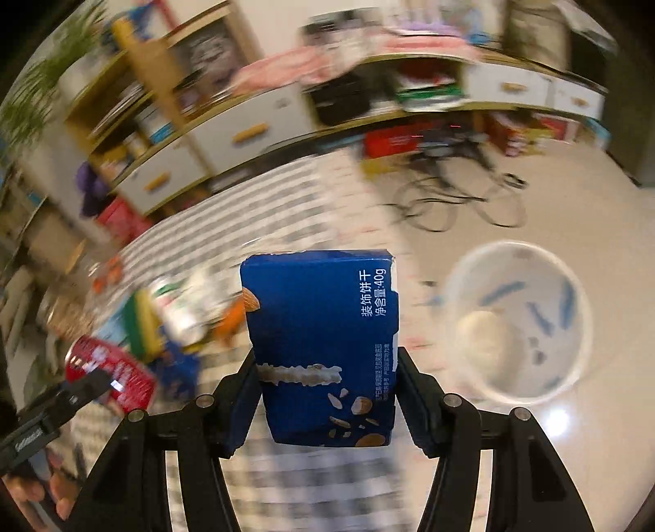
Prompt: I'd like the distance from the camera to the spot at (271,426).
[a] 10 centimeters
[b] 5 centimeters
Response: a

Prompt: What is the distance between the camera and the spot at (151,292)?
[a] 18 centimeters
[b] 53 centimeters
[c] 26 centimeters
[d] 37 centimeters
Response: c

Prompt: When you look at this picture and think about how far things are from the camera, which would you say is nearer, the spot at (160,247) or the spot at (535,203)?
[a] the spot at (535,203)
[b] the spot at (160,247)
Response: b

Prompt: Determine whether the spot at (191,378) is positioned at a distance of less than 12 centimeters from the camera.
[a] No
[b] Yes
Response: a

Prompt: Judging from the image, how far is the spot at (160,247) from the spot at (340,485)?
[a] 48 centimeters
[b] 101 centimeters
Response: a

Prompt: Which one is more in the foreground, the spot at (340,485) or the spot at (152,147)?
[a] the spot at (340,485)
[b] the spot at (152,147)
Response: a

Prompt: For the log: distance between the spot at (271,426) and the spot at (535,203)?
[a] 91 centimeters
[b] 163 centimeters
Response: a

